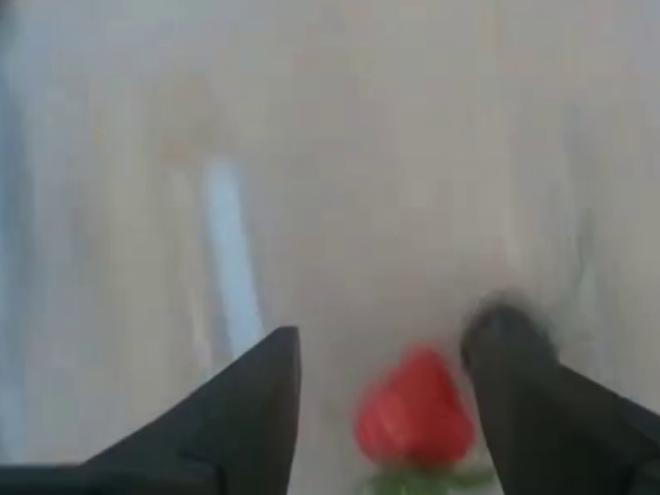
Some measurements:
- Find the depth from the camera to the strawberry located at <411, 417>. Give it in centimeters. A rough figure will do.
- 14cm
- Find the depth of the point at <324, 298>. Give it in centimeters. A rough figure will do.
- 18cm
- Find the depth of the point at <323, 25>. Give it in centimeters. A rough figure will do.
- 19cm
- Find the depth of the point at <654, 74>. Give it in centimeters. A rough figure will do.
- 16cm
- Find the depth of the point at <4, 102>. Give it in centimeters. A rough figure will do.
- 22cm
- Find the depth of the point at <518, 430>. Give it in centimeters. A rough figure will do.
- 8cm
